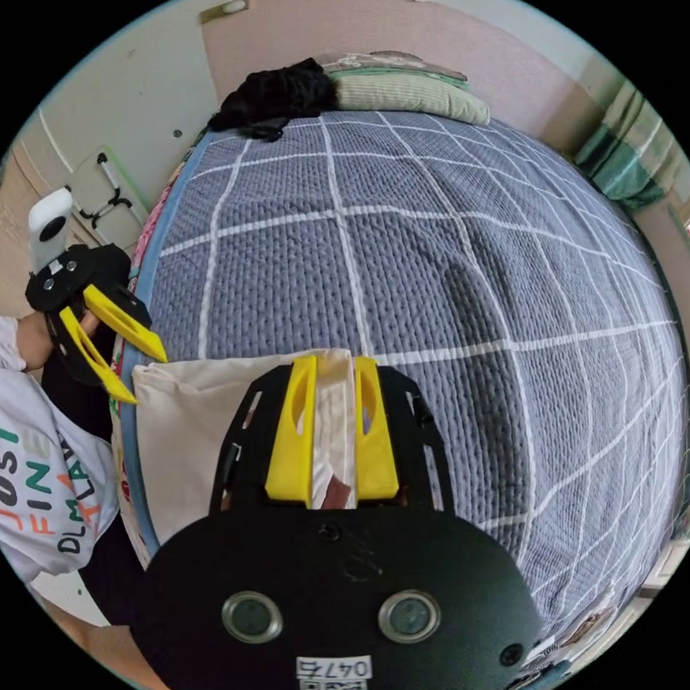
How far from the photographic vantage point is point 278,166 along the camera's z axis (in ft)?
0.83

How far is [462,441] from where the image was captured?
0.520 ft

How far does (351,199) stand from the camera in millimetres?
230

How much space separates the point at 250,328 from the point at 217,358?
0.130ft

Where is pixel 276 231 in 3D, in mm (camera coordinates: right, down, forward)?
(-72, -121, 212)

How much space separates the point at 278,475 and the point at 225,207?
0.30m

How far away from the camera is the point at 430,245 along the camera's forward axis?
21.2 cm

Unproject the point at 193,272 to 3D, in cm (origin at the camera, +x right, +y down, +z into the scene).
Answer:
(-16.0, -7.9, 19.7)

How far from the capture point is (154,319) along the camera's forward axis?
18.2 cm

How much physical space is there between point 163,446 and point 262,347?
13.2 cm

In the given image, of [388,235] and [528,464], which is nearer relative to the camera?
[528,464]

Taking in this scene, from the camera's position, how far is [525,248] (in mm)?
223

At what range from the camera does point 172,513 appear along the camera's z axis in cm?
12.7

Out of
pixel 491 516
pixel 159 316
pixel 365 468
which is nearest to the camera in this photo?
pixel 365 468

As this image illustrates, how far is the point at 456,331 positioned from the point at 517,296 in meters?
0.10

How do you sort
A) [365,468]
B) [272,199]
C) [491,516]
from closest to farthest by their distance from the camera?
1. [365,468]
2. [491,516]
3. [272,199]

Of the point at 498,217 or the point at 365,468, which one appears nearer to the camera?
the point at 365,468

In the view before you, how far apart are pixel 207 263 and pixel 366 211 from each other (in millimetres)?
181

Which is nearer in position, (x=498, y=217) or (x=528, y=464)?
(x=528, y=464)

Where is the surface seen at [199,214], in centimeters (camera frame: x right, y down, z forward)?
(-18.7, -17.2, 22.2)

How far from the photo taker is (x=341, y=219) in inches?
8.62

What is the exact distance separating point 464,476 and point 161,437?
0.883ft

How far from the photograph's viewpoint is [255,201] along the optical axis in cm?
22.6
